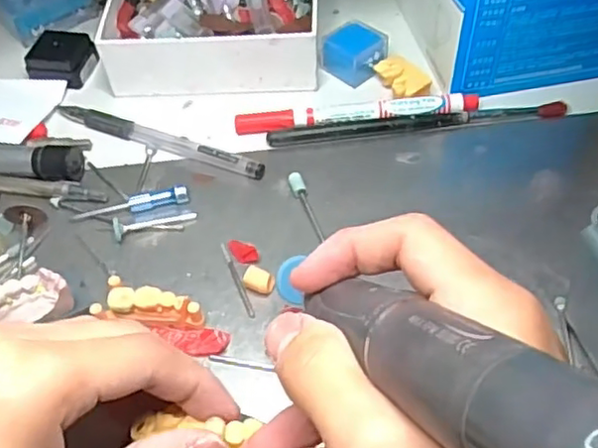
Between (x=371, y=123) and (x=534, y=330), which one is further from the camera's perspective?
(x=371, y=123)

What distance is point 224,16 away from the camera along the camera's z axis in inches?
15.23

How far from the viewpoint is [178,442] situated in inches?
7.83

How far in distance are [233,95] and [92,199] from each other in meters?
0.108

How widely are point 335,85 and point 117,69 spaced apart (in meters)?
0.128

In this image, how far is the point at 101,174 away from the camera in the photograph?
1.125ft

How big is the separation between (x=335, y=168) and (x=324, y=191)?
0.059ft

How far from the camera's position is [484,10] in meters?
0.323

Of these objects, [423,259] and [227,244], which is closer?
[423,259]

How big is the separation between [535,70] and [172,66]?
20.8cm

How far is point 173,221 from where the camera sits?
0.318 m

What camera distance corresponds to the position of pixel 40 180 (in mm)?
332

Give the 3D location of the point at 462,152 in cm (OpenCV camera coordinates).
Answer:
(8.8, -3.9, 34.0)

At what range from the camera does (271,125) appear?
35.4 centimetres

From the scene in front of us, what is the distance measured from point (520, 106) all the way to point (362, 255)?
207mm

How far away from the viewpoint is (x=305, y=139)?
1.146 ft

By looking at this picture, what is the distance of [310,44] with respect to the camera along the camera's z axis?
1.170 ft

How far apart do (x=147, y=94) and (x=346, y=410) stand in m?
0.282

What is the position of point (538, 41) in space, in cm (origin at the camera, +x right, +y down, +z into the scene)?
(13.0, -10.0, 34.4)

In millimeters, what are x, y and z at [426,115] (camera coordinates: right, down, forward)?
(71, -61, 352)

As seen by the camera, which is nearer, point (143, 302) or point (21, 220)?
point (143, 302)

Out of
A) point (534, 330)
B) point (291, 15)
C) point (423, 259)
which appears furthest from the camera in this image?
point (291, 15)

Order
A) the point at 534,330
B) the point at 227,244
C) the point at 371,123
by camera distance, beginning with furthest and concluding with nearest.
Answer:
the point at 371,123 > the point at 227,244 > the point at 534,330
